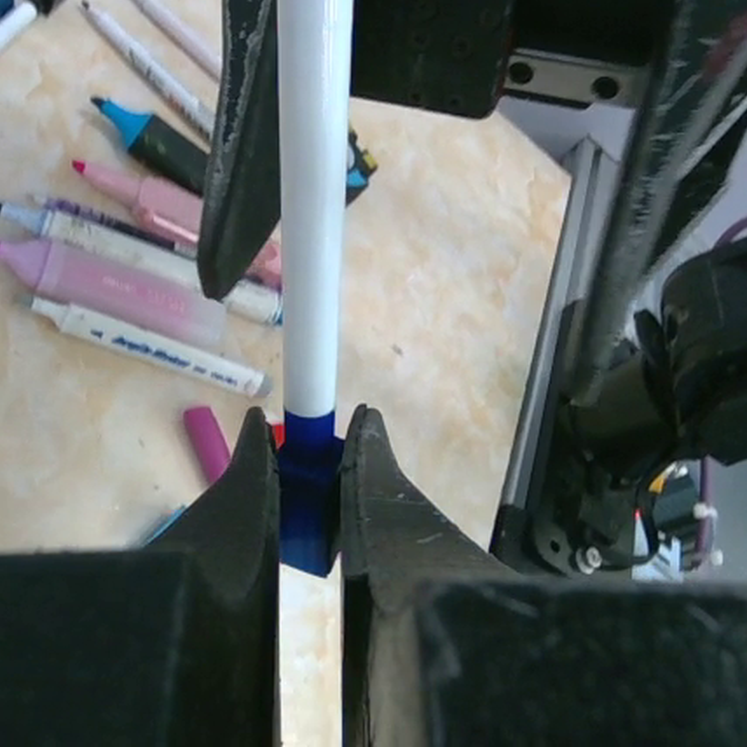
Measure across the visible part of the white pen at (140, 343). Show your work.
True size: about 10.5 cm
Endpoints: (29, 304), (269, 390)
Size in the image = sqrt((269 - 29)^2 + (390 - 304)^2) = 255 px
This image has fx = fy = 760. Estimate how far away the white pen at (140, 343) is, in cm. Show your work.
Depth = focal length * true size / size in the image = 760 * 10.5 / 255 = 31.3 cm
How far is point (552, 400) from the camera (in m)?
0.442
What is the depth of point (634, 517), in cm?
42.7
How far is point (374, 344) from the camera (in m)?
0.394
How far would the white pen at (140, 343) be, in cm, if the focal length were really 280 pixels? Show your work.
Depth = focal length * true size / size in the image = 280 * 10.5 / 255 = 11.5 cm
